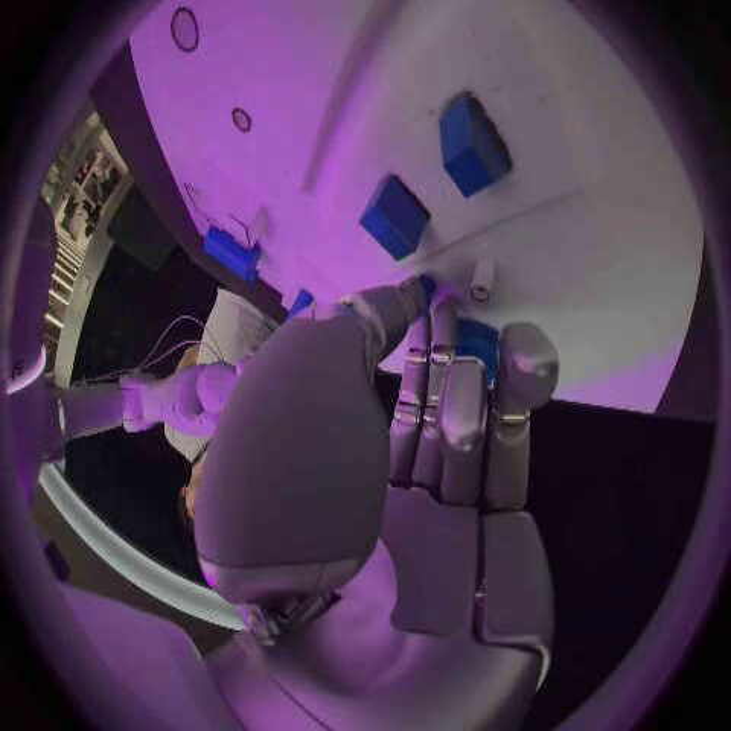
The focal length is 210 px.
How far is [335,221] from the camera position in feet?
0.37

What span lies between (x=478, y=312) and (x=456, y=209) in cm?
6.8

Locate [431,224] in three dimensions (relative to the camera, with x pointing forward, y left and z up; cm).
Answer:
(8.5, -2.9, 5.3)

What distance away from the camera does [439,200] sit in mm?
72

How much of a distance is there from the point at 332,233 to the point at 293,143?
55 mm

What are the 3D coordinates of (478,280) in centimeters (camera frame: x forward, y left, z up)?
(8.5, -5.1, 3.3)

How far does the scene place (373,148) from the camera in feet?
0.22

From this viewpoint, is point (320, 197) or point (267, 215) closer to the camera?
point (320, 197)

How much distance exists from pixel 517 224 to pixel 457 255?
35 millimetres

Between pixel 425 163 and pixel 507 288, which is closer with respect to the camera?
pixel 425 163

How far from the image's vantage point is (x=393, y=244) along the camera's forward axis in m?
0.08

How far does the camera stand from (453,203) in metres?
0.07

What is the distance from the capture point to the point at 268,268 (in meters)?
0.22

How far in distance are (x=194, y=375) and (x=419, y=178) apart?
42.2 cm

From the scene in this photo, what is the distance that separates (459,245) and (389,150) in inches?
1.92

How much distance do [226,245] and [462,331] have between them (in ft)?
0.74

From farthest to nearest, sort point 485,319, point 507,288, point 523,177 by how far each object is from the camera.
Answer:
1. point 485,319
2. point 507,288
3. point 523,177

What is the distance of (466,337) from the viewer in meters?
0.14

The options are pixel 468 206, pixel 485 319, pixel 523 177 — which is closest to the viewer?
pixel 523 177

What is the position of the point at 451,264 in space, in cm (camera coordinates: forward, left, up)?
(10.3, -4.5, 4.6)

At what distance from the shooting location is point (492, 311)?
0.12m

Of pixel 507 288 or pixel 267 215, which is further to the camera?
pixel 267 215

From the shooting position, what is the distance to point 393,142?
0.198 feet
